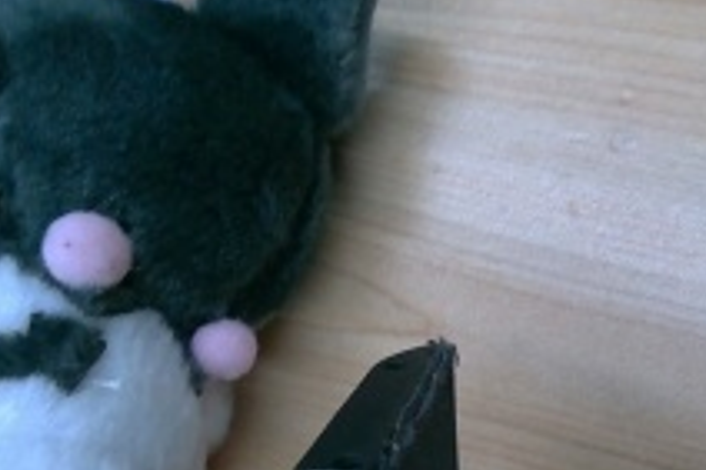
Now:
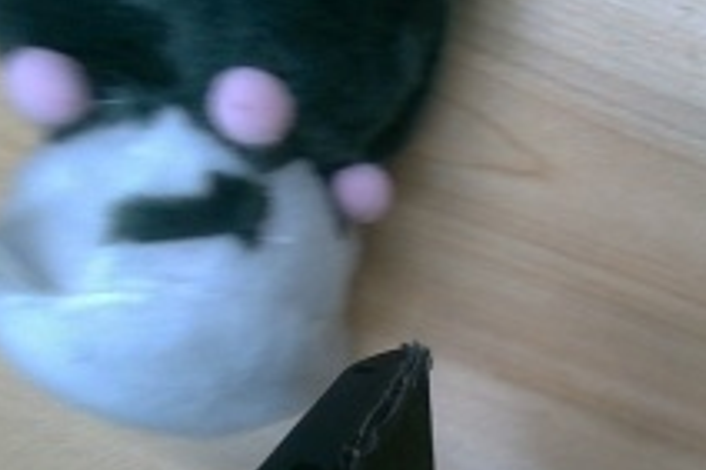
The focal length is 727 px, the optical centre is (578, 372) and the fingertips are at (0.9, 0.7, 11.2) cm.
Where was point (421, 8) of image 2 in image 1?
[284, 168]
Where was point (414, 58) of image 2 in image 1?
[279, 214]
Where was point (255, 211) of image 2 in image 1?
[79, 354]
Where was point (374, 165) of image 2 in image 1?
[238, 321]
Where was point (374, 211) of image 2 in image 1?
[236, 367]
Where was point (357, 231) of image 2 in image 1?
[222, 394]
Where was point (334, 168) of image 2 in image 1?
[193, 325]
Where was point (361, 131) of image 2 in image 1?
[220, 283]
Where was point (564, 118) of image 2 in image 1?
[450, 278]
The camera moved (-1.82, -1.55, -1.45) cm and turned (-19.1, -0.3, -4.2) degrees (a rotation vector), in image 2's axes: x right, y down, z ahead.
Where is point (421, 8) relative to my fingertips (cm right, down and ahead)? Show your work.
In image 1: (284, 168)
Lens distortion: small
With the camera's turn undone = (284, 168) rotated by (19.1, 0.3, 4.2) degrees = (265, -159)
Disparity in y = -159 − 8 = -167 px
Pixels from centre = -159 − 372 = -531 px
Depth = (focal length × move down − pixels from centre × move ahead) ÷ disparity = (727 × (-1.55) − (-531) × (-1.45)) ÷ (-167) = (-1126.85 − 769.95) ÷ (-167) = -1896.8 ÷ (-167) = 11.4 cm
Right of the camera = (x − centre x) × depth ÷ focal length = (421 − 578) × 11.4 ÷ 727 = -2.5 cm
Down from the camera = (y − centre y) × depth ÷ focal length = (8 − 372) × 11.4 ÷ 727 = -5.7 cm
From the fingertips = (right, down, depth) − fingertips = (-2.5, -5.7, 11.4) − (0.9, 0.7, 11.2) = (-3.4, -6.4, 0.2) cm
Would closing now pinch that exact spot? no
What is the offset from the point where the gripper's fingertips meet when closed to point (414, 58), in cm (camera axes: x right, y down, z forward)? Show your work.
In image 1: (279, 214)
Lens distortion: small
With the camera's turn undone = (279, 214) rotated by (19.1, 0.3, 4.2) degrees = (263, -97)
Disparity in y = -97 − 58 = -155 px
Pixels from centre = -97 − 372 = -469 px
Depth = (focal length × move down − pixels from centre × move ahead) ÷ disparity = (727 × (-1.55) − (-469) × (-1.45)) ÷ (-155) = (-1126.85 − 680.05) ÷ (-155) = -1806.9 ÷ (-155) = 11.7 cm
Right of the camera = (x − centre x) × depth ÷ focal length = (414 − 578) × 11.7 ÷ 727 = -2.6 cm
Down from the camera = (y − centre y) × depth ÷ focal length = (58 − 372) × 11.7 ÷ 727 = -5.1 cm
From the fingertips = (right, down, depth) − fingertips = (-2.6, -5.1, 11.7) − (0.9, 0.7, 11.2) = (-3.5, -5.8, 0.5) cm
Would closing now pinch that exact spot? no
